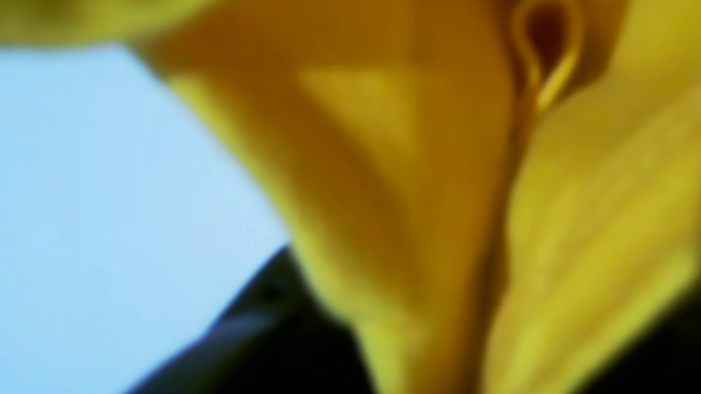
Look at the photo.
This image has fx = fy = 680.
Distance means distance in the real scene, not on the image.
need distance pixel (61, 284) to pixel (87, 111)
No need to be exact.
5 centimetres
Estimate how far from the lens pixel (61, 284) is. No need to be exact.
22 centimetres
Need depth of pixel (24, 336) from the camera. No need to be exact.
23 centimetres
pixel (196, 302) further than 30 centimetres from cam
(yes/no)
no
